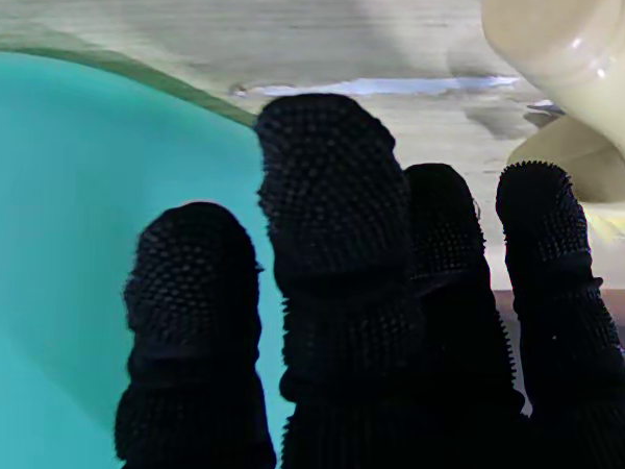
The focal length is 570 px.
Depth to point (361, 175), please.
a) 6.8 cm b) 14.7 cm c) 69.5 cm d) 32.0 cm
a
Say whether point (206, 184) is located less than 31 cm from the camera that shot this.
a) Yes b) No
a
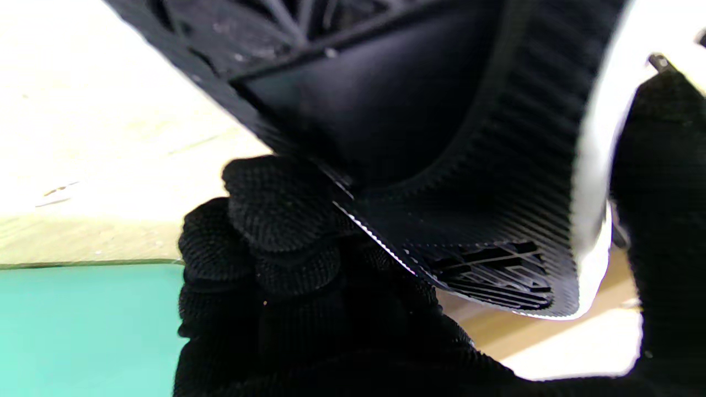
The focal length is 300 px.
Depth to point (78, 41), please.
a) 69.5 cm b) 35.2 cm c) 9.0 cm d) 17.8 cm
c
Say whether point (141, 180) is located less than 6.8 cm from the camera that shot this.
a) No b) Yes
a
